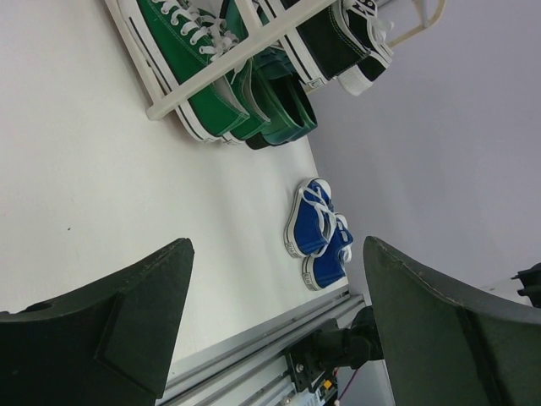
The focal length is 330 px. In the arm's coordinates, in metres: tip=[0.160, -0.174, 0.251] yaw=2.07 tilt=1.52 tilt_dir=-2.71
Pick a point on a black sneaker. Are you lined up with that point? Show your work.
Black sneaker: at (322, 48)
Spot straight below the gripper: (37, 325)
Offset right in the picture ≈ 0.089 m
Offset up in the picture ≈ 0.294 m
Picture right, in the arm's axes = (cos(yaw), sin(yaw)) = (cos(2.07), sin(2.07)) = (-0.479, 0.878)
Picture up, in the arm's axes = (-sin(yaw), cos(yaw)) = (-0.878, -0.479)
Move = offset right × picture right + offset up × picture up = 0.089 × (-0.479, 0.878) + 0.294 × (-0.878, -0.479) = (-0.301, -0.063) m
Target = tip + move = (0.160, -0.174) + (-0.301, -0.063) = (-0.141, -0.237) m
Distance to move = √((-0.301)² + (-0.063)²) = 0.308 m
Lined up (within 0.02 m)? 0.308 ≥ 0.02, so no
